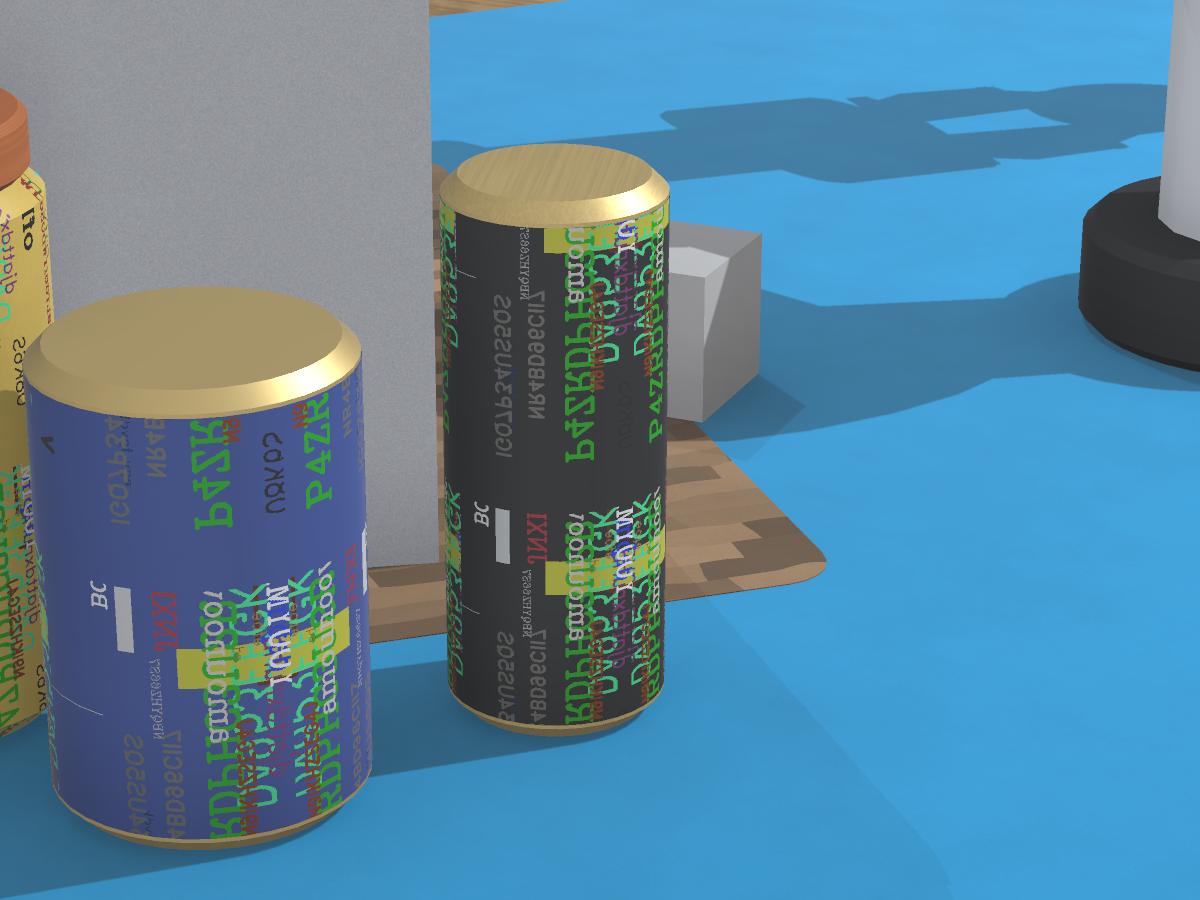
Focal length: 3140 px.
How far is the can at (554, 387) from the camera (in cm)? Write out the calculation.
Real size: about 14.0 cm
Endpoints: (554, 144), (554, 735)
Size in pixels = 735 - 144 = 591 px
Distance = focal length * real size / size in pixels = 3140 * 14.0 / 591 = 74.4 cm
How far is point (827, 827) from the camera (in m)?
0.711
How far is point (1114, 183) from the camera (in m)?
1.163
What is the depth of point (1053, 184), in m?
1.161
